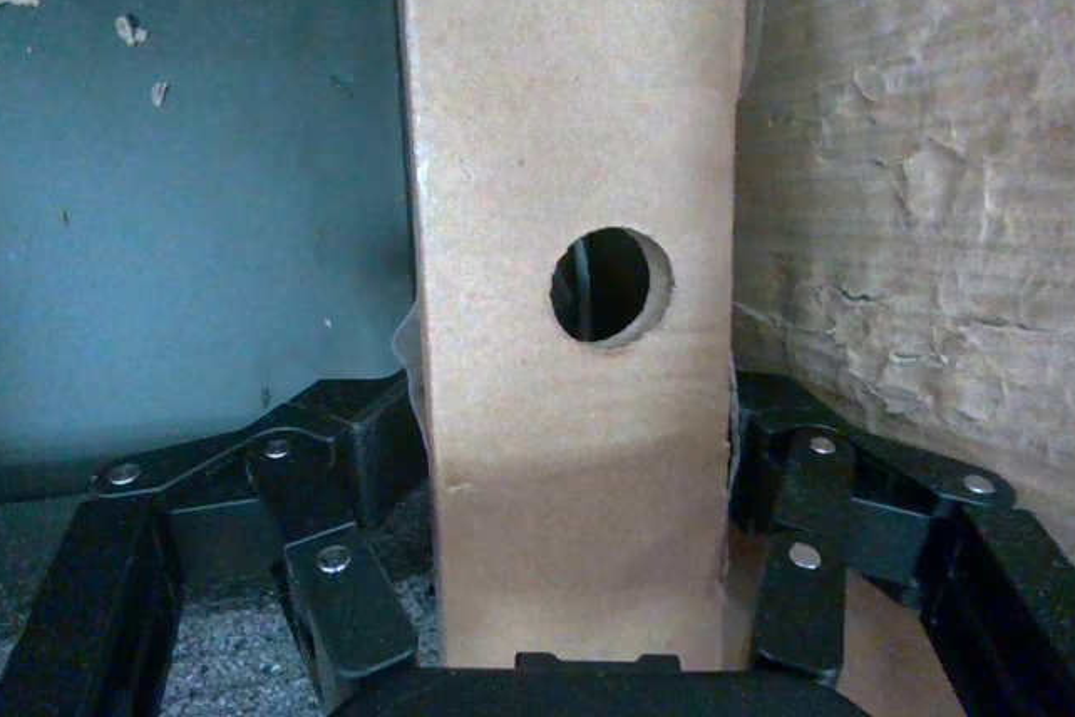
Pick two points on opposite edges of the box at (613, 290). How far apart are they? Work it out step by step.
Physical span ≈ 5.1 cm
Opposite edges: (421, 290), (730, 290)
Apparent span = 730 − 421 = 309 px
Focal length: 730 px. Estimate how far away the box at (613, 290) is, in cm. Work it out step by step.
Distance = focal length × physical span / apparent span = 730 × 5.1 / 309 = 12.0 cm
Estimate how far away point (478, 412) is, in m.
0.118
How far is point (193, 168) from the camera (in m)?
0.246
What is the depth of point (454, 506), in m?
0.119
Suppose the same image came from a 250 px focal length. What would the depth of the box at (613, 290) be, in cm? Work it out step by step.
Distance = focal length × physical span / apparent span = 250 × 5.1 / 309 = 4.1 cm
